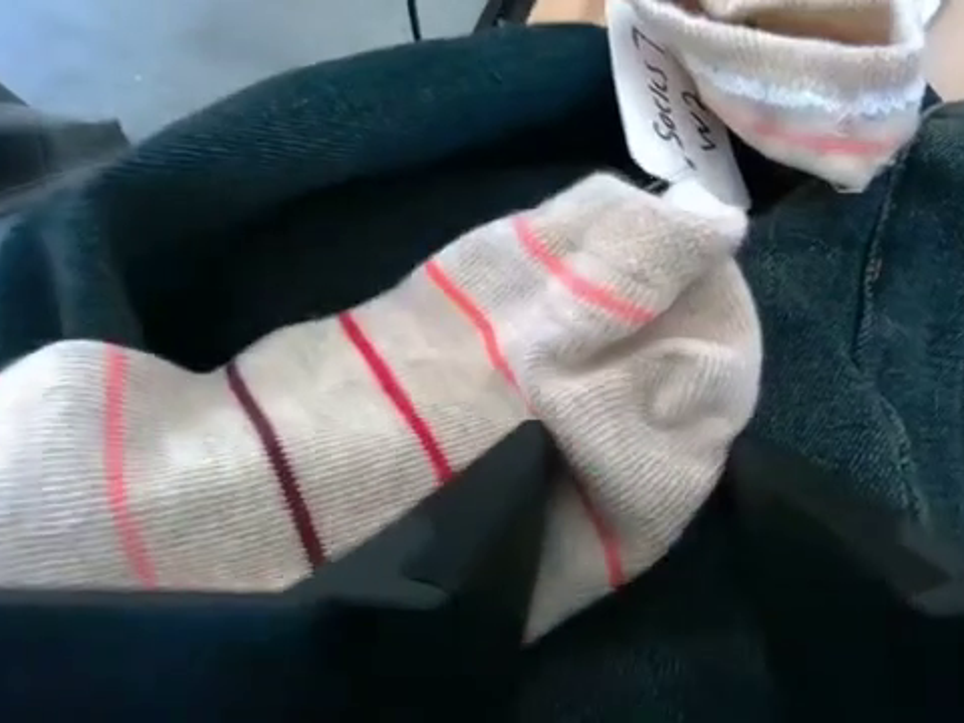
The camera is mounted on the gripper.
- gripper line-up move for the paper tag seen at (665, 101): right: 0 inches and up: 2 inches
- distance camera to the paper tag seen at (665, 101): 5 inches
